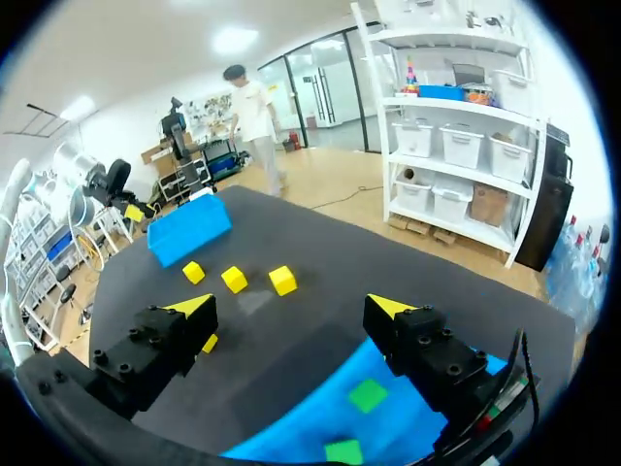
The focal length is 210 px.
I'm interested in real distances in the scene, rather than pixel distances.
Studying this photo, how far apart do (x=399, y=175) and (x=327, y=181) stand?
122.7cm

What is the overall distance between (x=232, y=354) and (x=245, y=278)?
154mm

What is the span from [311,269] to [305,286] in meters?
0.04

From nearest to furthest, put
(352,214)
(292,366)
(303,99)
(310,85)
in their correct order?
(292,366), (352,214), (310,85), (303,99)

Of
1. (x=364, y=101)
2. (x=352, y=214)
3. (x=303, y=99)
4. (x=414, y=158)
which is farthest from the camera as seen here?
(x=303, y=99)

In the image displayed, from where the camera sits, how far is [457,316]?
194 millimetres

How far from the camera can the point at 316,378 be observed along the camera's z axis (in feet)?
0.63

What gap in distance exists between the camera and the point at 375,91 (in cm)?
106.3

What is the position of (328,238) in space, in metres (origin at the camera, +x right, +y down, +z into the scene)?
(0.061, 0.024, 0.409)

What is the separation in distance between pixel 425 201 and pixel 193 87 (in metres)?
4.12

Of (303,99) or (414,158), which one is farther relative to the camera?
(303,99)

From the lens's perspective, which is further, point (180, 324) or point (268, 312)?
point (268, 312)

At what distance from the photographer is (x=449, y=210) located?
1.09m

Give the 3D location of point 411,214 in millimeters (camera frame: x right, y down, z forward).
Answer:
(831, -89, 1336)

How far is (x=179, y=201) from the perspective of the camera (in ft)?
10.10

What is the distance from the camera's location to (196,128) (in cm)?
323.9

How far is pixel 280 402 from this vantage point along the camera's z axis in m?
0.17

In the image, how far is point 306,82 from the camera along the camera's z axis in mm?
3176

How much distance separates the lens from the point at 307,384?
18.6cm

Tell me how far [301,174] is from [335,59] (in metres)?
2.12

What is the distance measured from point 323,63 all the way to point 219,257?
146.60 inches

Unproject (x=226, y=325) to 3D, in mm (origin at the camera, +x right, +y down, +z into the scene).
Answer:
(-111, 155, 280)

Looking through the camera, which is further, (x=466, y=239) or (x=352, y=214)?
(x=352, y=214)
